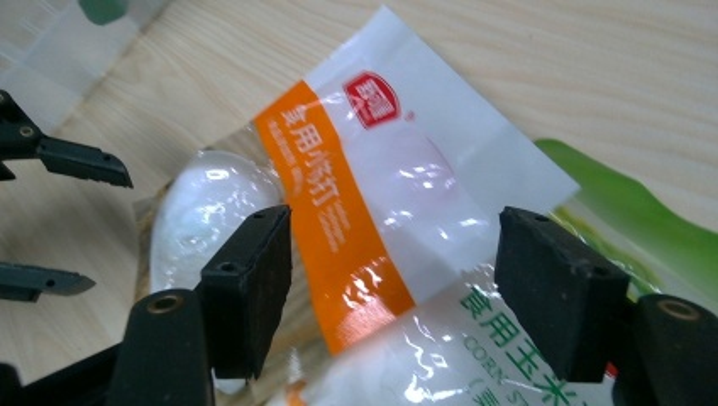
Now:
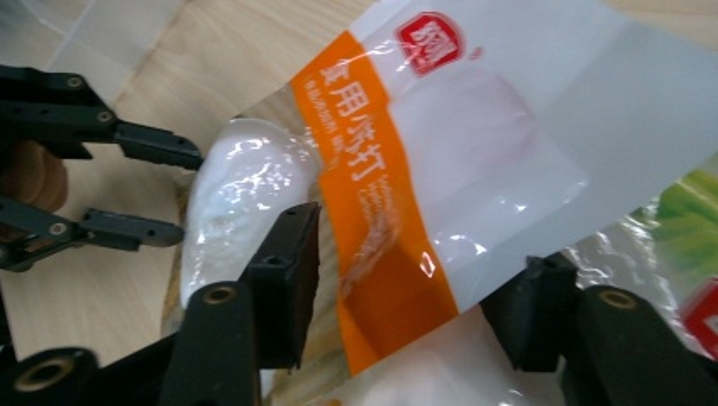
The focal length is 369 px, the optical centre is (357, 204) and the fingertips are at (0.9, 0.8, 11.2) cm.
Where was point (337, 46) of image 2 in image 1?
[295, 93]
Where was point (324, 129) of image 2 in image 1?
[285, 162]
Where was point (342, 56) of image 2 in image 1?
[300, 102]
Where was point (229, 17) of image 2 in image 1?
[185, 53]
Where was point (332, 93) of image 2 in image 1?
[292, 133]
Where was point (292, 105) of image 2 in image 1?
[256, 141]
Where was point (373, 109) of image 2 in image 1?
[326, 147]
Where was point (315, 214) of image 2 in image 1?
[284, 219]
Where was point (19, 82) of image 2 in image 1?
out of view
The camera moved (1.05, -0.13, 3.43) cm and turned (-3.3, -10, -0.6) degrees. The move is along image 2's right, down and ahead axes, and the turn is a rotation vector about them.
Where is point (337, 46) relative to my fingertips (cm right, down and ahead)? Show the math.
Match in image 1: (295, 93)
Lens distortion: small
With the camera's turn undone = (295, 93) rotated by (3.3, 10, 0.6) degrees = (361, 71)
Parallax in y = 71 - 46 = 25 px
Pixels from centre = 71 - 204 = -133 px
Depth = (focal length * move down - pixels from centre * move ahead) / parallax = (369 * (-0.13) - (-133) * 3.43) / 25 = (-47.97 - (-456.19)) / 25 = 408.22 / 25 = 16.3 cm
Right of the camera = (x - centre x) * depth / focal length = (337 - 357) * 16.3 / 369 = -0.9 cm
Down from the camera = (y - centre y) * depth / focal length = (46 - 204) * 16.3 / 369 = -7.0 cm
From the fingertips = (right, down, depth) - fingertips = (-0.9, -7.0, 16.3) - (0.9, 0.8, 11.2) = (-1.8, -7.8, 5.1) cm
Between the fingers? no
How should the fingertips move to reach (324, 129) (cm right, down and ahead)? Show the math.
Match in image 1: (285, 162)
Lens distortion: small
With the camera's turn undone = (285, 162) rotated by (3.3, 10, 0.6) degrees = (351, 141)
Parallax in x = 351 - 324 = 27 px
Pixels from centre = 351 - 357 = -6 px
Depth = (focal length * move right - pixels from centre * move ahead) / parallax = (369 * 1.05 - (-6) * 3.43) / 27 = (387.45 - (-20.58)) / 27 = 408.03 / 27 = 15.1 cm
Right of the camera = (x - centre x) * depth / focal length = (324 - 357) * 15.1 / 369 = -1.4 cm
Down from the camera = (y - centre y) * depth / focal length = (129 - 204) * 15.1 / 369 = -3.1 cm
From the fingertips = (right, down, depth) - fingertips = (-1.4, -3.1, 15.1) - (0.9, 0.8, 11.2) = (-2.3, -3.9, 3.9) cm
Between the fingers? no
